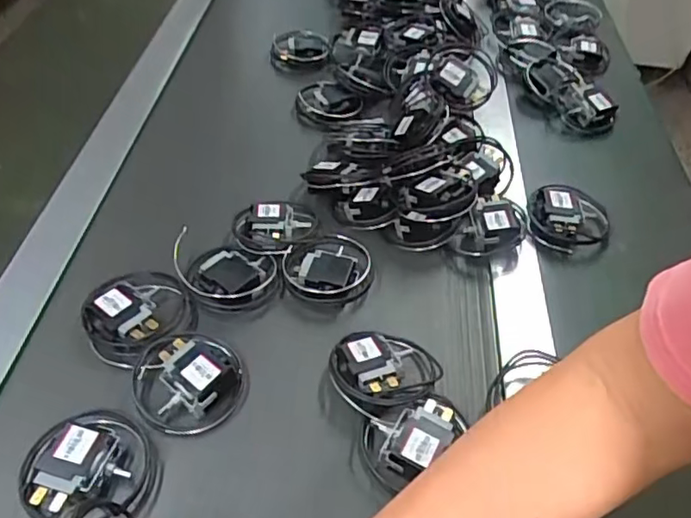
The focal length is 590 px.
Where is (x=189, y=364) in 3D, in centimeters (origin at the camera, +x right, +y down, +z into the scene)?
(-12.0, 8.1, 45.4)

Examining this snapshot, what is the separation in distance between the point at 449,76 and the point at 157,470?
527 mm

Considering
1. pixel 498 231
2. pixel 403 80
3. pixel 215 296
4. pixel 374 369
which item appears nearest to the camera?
pixel 374 369

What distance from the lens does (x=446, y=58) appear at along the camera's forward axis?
71.3 centimetres

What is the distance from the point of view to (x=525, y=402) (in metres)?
0.329

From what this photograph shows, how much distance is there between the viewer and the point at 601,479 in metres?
0.304

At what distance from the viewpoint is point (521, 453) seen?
310 millimetres

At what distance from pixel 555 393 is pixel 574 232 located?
0.300 metres

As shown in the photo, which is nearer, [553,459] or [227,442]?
[553,459]

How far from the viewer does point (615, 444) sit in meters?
0.302

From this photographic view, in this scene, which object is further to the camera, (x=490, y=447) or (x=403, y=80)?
(x=403, y=80)

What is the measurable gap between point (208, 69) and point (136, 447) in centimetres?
61.8

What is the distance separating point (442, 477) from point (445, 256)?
278 mm

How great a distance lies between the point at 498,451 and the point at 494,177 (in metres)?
0.366

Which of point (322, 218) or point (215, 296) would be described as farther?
point (322, 218)

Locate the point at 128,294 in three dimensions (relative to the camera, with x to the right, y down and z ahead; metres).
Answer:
(-0.180, 0.030, 0.490)

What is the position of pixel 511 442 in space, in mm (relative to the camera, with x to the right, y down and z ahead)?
(88, 98, 315)

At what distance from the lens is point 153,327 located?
48.0cm

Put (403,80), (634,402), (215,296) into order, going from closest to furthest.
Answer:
(634,402)
(215,296)
(403,80)

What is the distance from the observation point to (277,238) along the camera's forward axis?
1.808 feet

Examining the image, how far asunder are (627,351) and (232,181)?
36.27 inches

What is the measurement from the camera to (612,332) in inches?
12.81

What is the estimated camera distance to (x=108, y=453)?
1.333 feet
